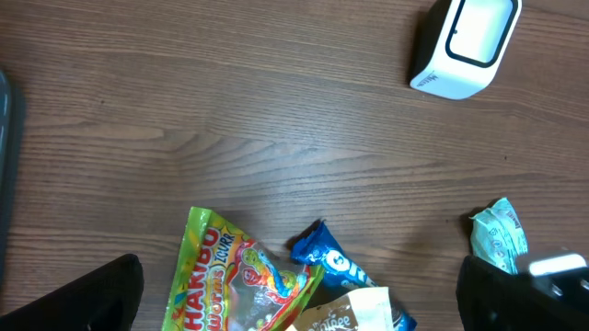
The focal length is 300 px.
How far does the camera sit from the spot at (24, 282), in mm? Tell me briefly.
About 321 millimetres from the camera.
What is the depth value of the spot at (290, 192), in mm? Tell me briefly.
378 millimetres or so.
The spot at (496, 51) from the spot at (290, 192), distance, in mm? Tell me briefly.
They're about 306 millimetres apart.
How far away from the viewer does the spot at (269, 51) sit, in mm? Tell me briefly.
The spot at (269, 51) sits about 381 millimetres away.
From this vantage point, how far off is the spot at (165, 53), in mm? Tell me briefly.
358 millimetres, roughly.
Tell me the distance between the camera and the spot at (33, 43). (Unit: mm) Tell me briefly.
It's about 332 millimetres away.
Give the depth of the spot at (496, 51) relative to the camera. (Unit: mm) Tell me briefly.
Maybe 360 millimetres.
